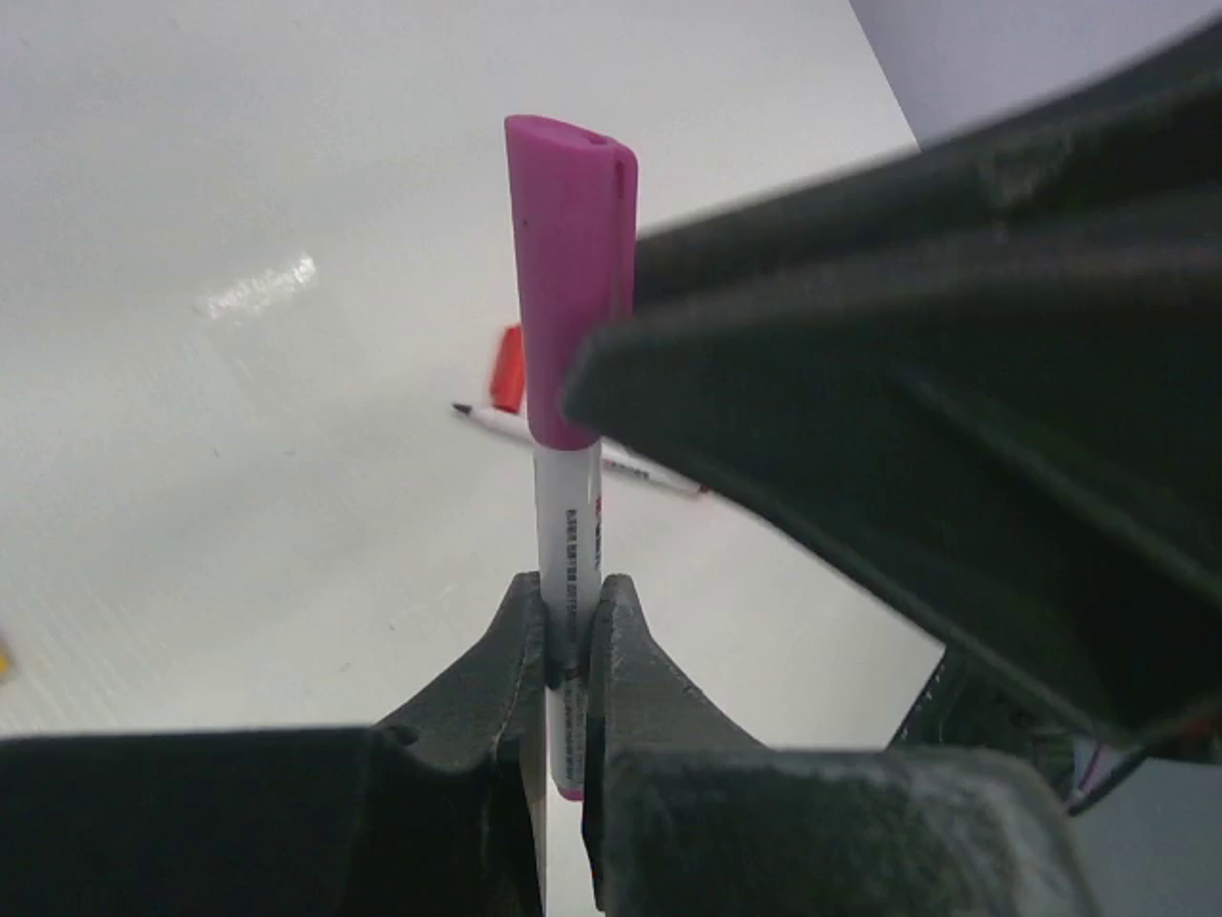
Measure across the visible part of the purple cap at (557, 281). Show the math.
Real size ≈ 1.4 cm
Endpoints: (517, 285), (632, 276)
Size in the image = √((632 − 517)² + (285 − 276)²) = 115 px
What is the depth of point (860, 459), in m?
0.084
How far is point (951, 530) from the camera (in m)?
0.087
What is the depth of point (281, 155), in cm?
28.0
